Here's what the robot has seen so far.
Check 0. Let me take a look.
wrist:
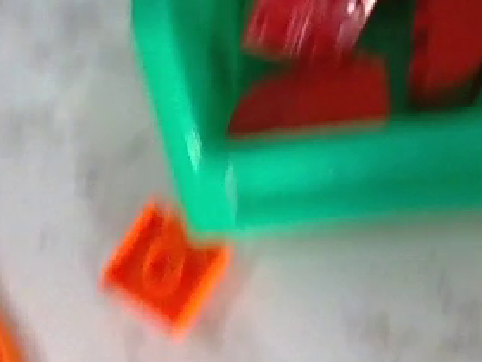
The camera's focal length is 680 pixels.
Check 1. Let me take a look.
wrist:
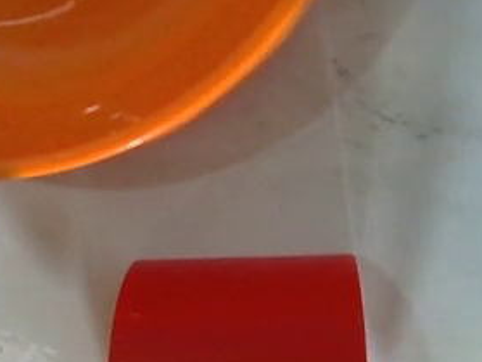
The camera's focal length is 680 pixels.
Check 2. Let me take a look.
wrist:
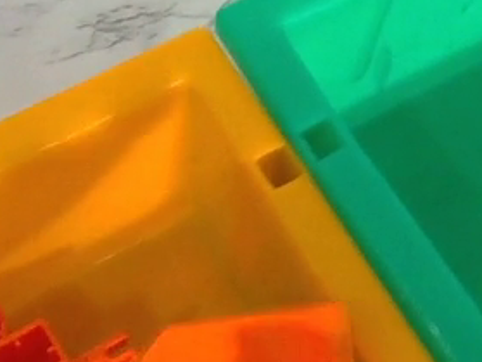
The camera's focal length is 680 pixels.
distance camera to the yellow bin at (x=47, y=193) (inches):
6
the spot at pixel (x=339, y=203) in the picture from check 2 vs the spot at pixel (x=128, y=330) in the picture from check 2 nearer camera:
spot at pixel (x=339, y=203) in the picture from check 2
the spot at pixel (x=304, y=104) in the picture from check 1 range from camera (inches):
4
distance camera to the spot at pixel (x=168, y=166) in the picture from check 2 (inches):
6
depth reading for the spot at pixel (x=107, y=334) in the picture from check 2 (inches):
7
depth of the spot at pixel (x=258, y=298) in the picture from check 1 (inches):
3
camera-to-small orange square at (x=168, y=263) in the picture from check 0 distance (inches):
9
